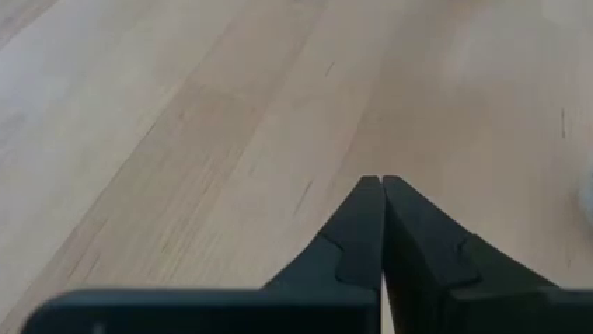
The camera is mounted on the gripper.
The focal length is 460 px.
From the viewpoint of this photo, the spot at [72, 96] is 23.6 cm away.
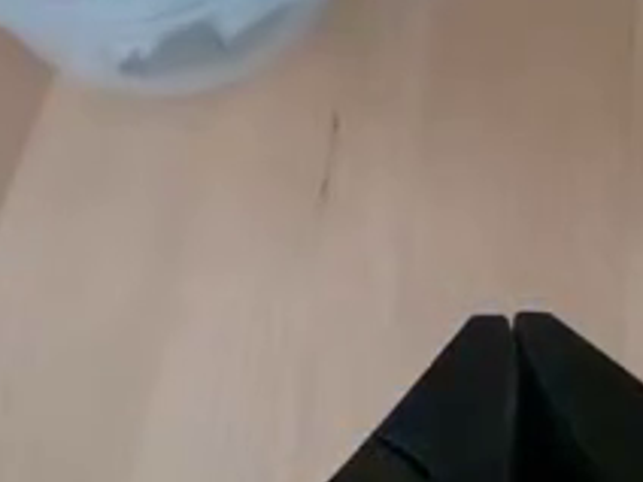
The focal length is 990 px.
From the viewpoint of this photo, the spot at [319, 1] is 23.2 cm away.
